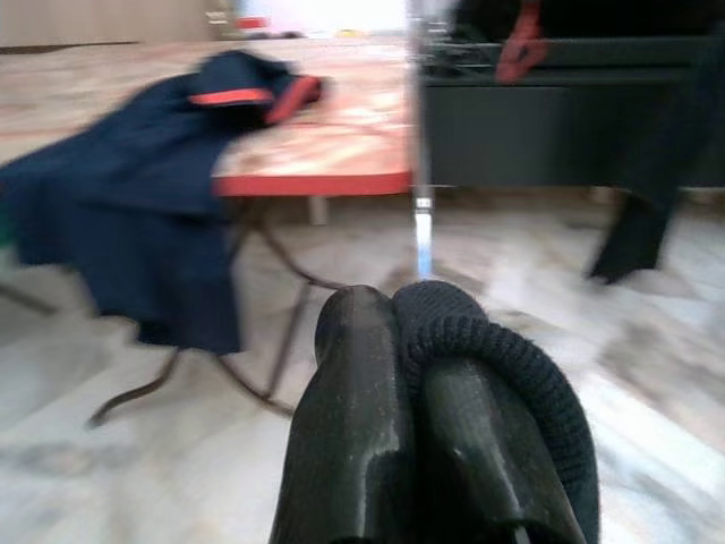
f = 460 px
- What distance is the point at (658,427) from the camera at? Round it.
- 93 cm.
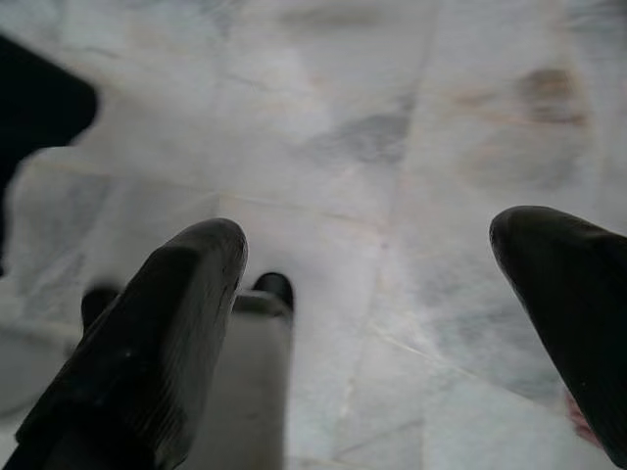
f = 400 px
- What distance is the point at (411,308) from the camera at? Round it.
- 62 cm.
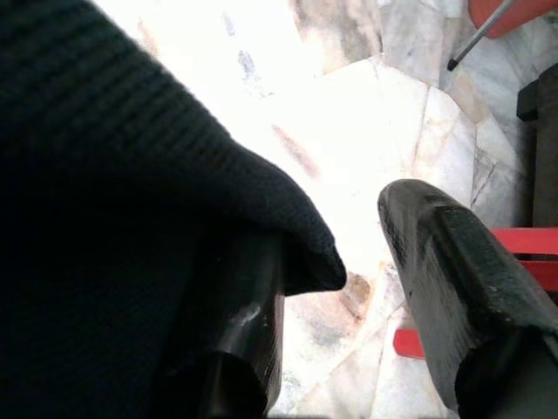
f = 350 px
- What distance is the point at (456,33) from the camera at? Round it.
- 113 cm.
